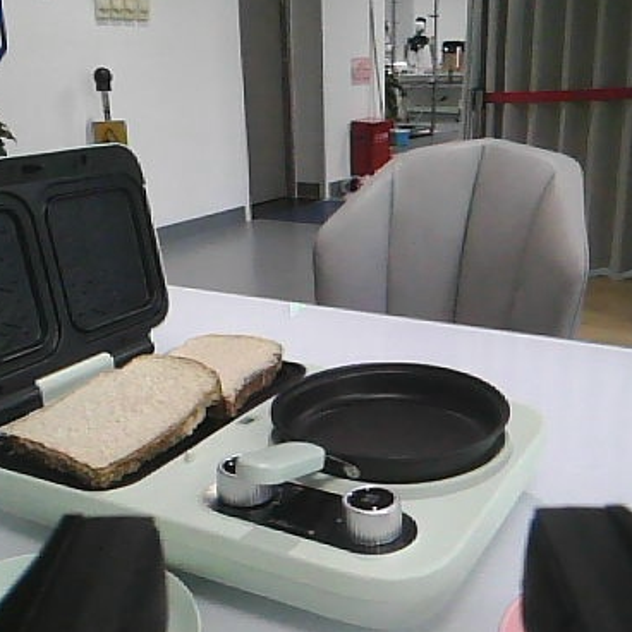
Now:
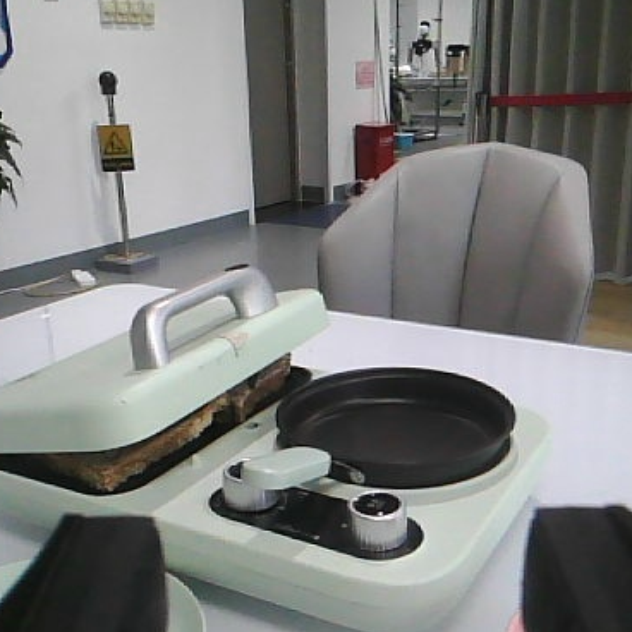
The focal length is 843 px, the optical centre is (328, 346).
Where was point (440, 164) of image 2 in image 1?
[435, 160]
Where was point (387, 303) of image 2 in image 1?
[382, 298]
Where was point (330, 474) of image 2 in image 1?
[325, 469]
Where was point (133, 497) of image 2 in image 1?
[127, 493]
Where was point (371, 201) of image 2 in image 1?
[367, 197]
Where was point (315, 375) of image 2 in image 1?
[309, 370]
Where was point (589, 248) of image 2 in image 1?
[585, 244]
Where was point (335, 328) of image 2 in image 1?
[330, 324]
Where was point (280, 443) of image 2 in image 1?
[275, 438]
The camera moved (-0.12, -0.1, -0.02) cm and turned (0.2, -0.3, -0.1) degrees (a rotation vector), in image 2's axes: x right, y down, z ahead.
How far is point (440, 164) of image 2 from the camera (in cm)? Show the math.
Same point in image 1: (435, 160)
Lens distortion: small
With the camera's turn undone = (435, 160) rotated by (-0.2, 0.3, 0.1) degrees = (440, 163)
Shift in y = 163 - 164 = -1 px, too small to triangulate
Depth by eye ≈ 149.7 cm
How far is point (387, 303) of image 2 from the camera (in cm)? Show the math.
Same point in image 1: (382, 298)
Lens distortion: small
With the camera's turn undone = (382, 298) rotated by (-0.2, 0.3, 0.1) degrees = (387, 301)
Shift in y = 301 - 303 = -2 px, too small to triangulate
Depth by eye ≈ 152.3 cm
